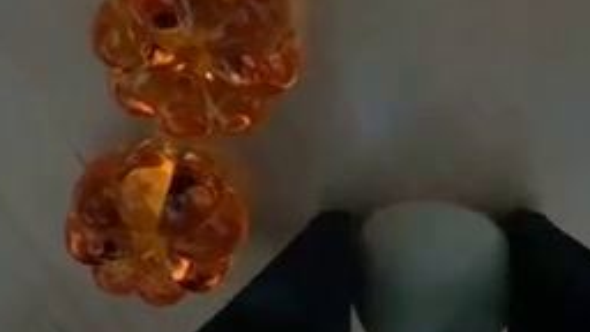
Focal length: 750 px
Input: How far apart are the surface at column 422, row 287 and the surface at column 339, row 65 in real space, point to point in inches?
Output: 1.2 inches
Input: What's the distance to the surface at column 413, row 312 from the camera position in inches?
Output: 3.8 inches
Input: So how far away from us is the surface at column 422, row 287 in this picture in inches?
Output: 3.7 inches
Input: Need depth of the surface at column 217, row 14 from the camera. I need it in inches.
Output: 3.2 inches
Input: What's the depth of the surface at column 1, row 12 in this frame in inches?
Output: 3.5 inches
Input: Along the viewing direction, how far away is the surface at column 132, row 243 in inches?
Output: 3.8 inches
